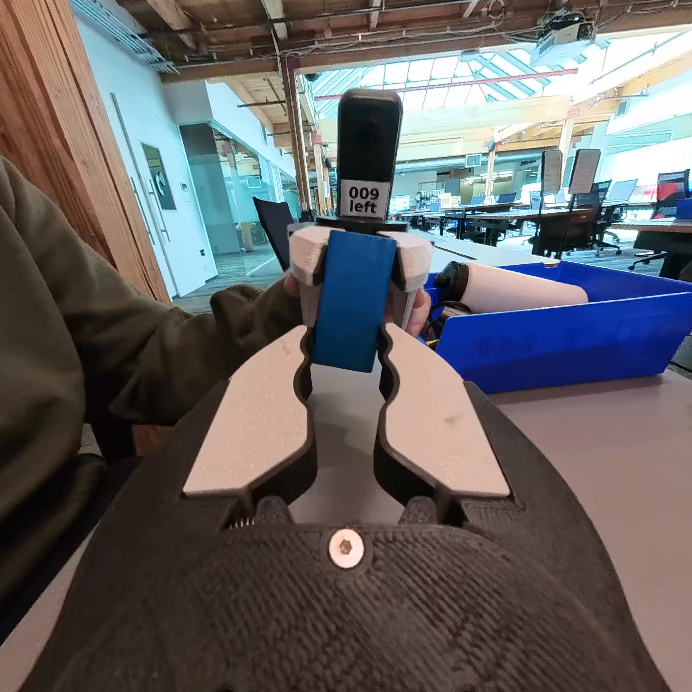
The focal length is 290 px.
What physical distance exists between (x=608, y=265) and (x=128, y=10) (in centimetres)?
658.4

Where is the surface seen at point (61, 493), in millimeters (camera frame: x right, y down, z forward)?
(-250, 130, 255)

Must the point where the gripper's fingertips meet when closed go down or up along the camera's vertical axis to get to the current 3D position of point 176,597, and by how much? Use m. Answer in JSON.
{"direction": "down", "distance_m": 0.046}

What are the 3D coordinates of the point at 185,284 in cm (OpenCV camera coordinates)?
(-246.6, -94.9, 445.8)

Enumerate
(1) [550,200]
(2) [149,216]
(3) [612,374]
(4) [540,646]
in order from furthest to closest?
(2) [149,216] → (1) [550,200] → (3) [612,374] → (4) [540,646]

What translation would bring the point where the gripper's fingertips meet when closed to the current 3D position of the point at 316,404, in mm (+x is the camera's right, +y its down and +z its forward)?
(-35, 76, 196)

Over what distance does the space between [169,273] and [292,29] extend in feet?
12.214

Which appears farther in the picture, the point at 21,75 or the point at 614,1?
the point at 614,1

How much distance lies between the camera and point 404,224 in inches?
8.21

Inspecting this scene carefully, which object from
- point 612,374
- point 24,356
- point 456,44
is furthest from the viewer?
point 456,44

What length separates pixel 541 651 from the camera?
0.040 metres

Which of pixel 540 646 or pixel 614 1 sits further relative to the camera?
pixel 614 1

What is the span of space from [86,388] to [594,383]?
1.894 ft

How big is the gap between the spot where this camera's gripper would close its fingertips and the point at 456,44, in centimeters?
593.1

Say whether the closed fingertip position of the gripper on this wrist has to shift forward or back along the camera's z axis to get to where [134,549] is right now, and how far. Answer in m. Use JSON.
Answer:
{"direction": "back", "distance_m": 0.092}

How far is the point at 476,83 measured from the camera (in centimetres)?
497.9

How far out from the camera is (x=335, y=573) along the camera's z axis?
4.7 centimetres

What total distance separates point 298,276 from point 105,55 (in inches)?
200.85

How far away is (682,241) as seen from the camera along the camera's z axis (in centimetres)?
150.2

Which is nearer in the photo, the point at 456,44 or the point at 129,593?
the point at 129,593

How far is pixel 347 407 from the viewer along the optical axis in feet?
1.085

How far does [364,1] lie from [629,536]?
583.0 cm

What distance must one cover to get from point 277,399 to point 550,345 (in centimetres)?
31.8

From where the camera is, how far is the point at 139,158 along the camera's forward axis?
11.898ft

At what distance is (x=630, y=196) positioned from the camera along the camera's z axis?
14.065 ft

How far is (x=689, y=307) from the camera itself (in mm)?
291

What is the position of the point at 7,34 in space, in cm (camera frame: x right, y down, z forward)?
(-57.9, -53.3, 49.7)
